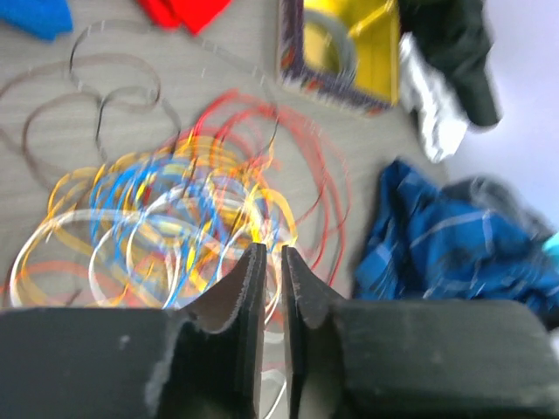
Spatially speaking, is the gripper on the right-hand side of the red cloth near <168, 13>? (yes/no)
yes

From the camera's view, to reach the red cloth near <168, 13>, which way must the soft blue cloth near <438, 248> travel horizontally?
left

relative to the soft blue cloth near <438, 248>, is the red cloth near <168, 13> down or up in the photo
up

